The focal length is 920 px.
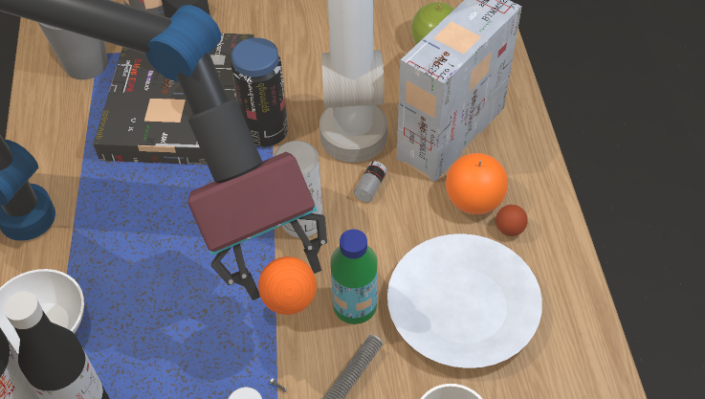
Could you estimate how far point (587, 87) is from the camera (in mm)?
2312

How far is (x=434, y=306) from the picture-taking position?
1.097 meters

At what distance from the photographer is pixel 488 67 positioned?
1.154 m

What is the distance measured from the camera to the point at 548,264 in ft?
3.722

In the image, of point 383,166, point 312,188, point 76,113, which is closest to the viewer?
point 312,188

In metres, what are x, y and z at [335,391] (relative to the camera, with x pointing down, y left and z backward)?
(0.211, 0.019, -1.013)

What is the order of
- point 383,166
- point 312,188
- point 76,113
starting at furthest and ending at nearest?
point 76,113, point 383,166, point 312,188

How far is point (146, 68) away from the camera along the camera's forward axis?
4.251ft

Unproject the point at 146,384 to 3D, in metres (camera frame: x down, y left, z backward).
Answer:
(0.209, 0.232, -1.048)

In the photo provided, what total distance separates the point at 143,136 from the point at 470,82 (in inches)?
17.09

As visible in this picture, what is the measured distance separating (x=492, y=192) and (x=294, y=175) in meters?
0.299

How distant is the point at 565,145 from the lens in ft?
7.215

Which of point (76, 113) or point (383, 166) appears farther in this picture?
point (76, 113)

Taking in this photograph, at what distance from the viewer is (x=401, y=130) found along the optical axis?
1.184 meters

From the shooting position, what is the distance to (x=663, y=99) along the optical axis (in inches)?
89.96

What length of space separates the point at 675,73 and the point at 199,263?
1619 millimetres

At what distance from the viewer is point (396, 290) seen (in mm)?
1096

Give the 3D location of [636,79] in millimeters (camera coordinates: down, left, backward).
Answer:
(-304, -722, -2325)

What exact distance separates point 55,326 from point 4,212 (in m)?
0.312

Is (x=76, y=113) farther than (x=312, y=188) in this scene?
Yes

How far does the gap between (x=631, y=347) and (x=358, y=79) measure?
1.037 metres

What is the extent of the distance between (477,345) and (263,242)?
0.977 ft
